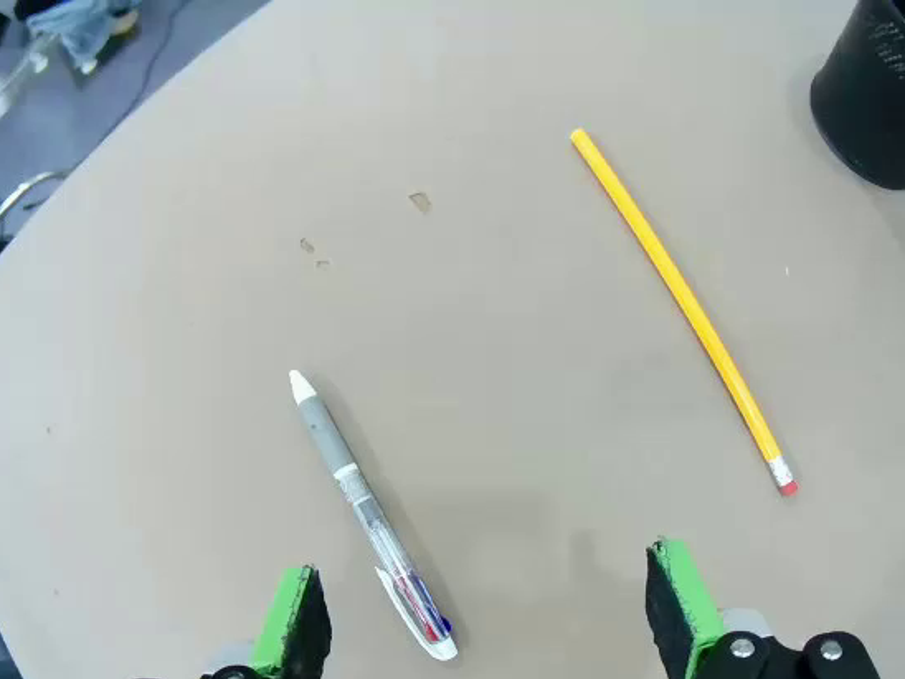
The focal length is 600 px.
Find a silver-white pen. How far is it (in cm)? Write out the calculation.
Position in the image: (364, 504)
Opposite edges: (291, 384), (448, 660)
Apparent size = √((448 − 291)² + (660 − 384)²) = 318 px
Physical size ≈ 13.8 cm
Distance = focal length × physical size / apparent size = 600 × 13.8 / 318 = 26.0 cm
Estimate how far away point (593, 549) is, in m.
0.240
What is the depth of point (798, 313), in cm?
23.5
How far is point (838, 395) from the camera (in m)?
0.228
